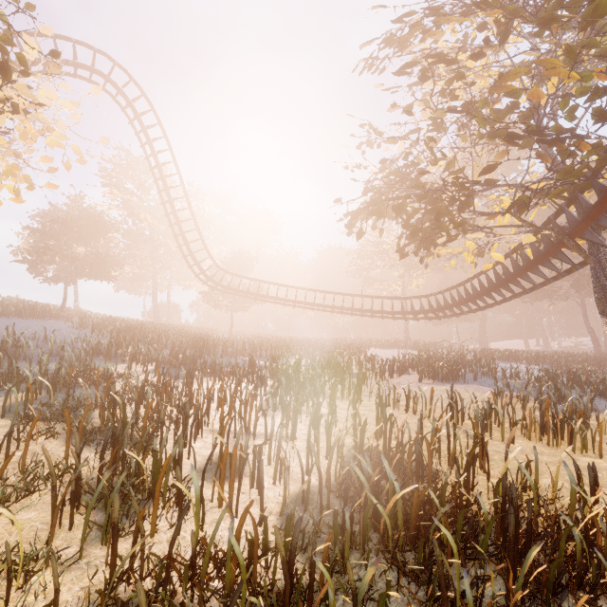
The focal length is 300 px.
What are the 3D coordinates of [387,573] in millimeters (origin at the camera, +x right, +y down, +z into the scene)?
(1071, 3442, 3871)

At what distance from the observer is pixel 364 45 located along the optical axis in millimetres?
9445

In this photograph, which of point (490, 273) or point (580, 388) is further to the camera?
point (490, 273)

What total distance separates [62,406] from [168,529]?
19.5ft

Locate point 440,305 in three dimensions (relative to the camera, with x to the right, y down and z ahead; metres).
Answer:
(10.75, 0.19, 23.80)

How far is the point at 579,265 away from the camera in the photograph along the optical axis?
40.2 ft

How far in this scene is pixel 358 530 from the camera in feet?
15.0

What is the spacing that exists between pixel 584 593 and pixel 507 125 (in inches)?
481

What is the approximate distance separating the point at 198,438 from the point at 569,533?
24.2 feet

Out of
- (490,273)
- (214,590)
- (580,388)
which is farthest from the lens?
(490,273)

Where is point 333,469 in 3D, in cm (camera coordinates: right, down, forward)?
(63, 351, 640)

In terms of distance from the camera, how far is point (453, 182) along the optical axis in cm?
874

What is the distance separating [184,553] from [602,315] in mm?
13521

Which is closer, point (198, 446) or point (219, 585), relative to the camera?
point (219, 585)

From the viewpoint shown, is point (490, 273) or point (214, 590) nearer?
point (214, 590)

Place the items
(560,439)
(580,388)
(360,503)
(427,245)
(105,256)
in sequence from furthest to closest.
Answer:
(105,256), (580,388), (427,245), (560,439), (360,503)

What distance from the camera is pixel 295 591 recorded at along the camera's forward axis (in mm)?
3518

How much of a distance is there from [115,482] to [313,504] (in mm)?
3372

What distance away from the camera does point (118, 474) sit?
571cm

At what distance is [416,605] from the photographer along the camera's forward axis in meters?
3.49

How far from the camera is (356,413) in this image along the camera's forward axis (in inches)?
316

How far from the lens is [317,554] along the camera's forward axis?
4070 mm

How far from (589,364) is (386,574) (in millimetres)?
38820
